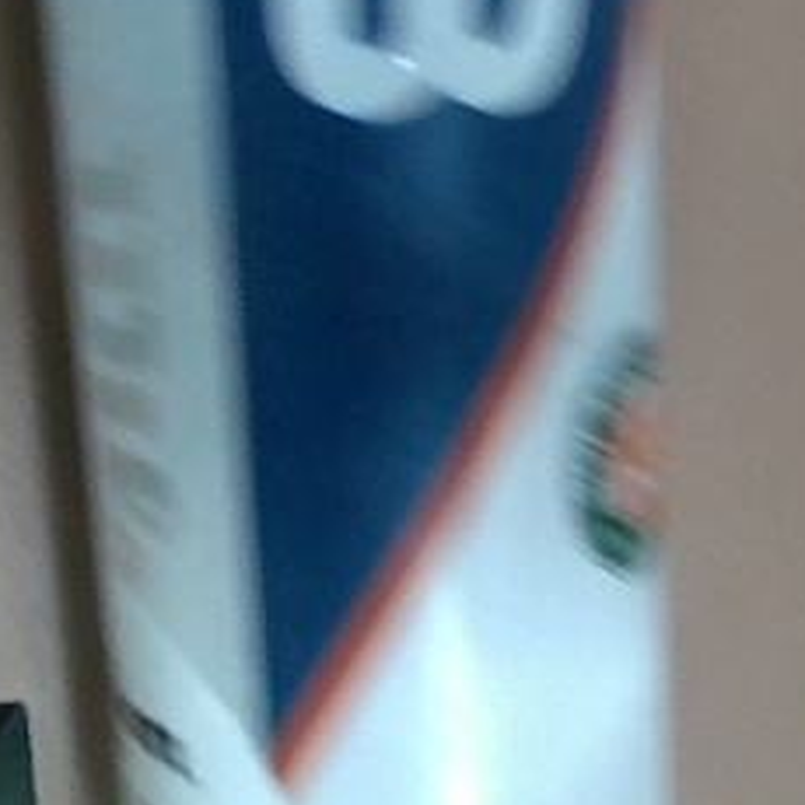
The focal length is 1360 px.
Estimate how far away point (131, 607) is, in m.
0.166
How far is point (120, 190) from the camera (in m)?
0.155
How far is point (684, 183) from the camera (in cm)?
24.4
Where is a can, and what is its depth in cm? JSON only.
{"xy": [383, 446], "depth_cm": 15.1}
